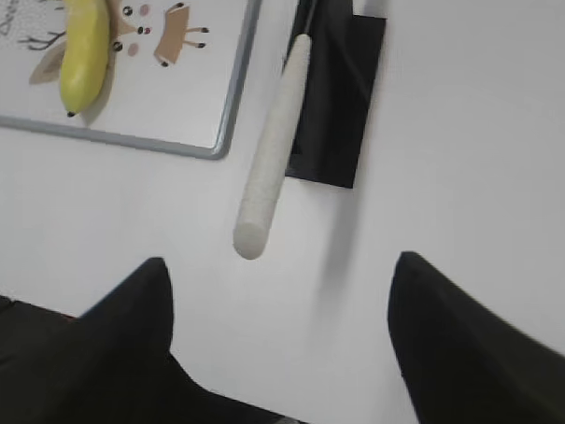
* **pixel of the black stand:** (336, 102)
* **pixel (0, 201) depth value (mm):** 437
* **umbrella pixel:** No umbrella in view.
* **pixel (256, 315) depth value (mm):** 379
